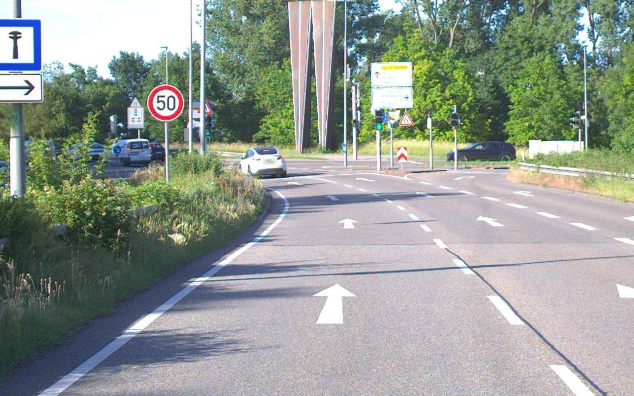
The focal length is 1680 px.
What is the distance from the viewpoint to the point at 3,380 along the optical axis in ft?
37.2

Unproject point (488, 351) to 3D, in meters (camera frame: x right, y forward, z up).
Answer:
(1.37, 13.45, -1.22)

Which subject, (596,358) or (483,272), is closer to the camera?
(596,358)

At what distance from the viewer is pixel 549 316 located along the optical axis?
645 inches

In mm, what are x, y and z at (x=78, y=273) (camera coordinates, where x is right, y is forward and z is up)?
(-2399, 17036, -750)

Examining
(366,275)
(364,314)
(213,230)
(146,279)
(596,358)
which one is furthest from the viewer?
(213,230)

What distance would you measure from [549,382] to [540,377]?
362mm

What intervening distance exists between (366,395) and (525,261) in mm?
13834

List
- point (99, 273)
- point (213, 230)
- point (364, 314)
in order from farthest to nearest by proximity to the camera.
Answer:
1. point (213, 230)
2. point (99, 273)
3. point (364, 314)

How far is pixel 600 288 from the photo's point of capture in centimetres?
1955

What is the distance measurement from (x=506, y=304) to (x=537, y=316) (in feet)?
3.94

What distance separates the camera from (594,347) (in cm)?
1376

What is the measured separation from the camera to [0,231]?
15473mm

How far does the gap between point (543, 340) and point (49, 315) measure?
4179 millimetres

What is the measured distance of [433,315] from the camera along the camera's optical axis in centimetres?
1651

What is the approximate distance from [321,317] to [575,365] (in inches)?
160

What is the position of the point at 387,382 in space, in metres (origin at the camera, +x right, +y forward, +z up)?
(0.49, 11.55, -1.26)

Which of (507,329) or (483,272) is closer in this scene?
(507,329)

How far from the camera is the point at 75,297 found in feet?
52.7

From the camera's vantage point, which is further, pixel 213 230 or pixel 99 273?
pixel 213 230

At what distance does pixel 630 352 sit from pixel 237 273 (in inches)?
371

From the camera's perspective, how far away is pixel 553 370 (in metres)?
12.2

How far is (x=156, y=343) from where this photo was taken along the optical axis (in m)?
14.1
